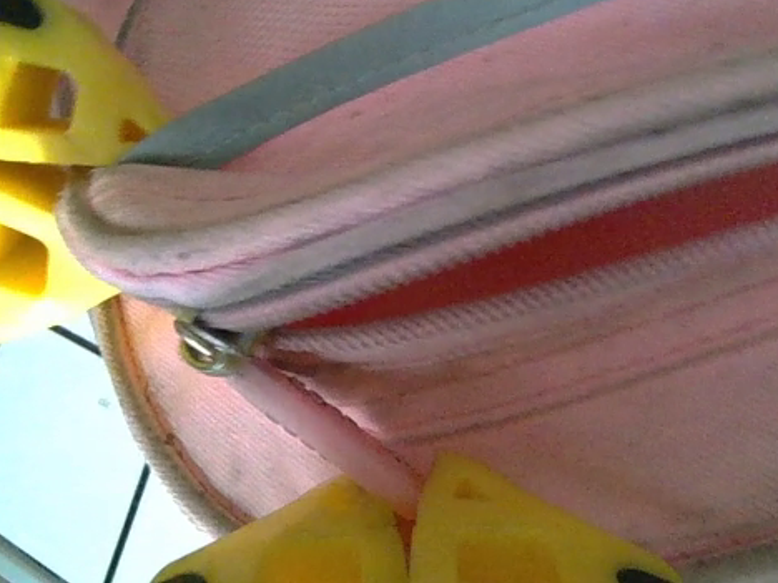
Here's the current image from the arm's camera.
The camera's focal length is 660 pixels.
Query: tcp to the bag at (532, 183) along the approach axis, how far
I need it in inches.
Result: About 0.2 inches
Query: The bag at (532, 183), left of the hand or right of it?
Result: Right
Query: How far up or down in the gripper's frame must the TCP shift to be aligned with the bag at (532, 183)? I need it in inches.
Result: Up 1.8 inches
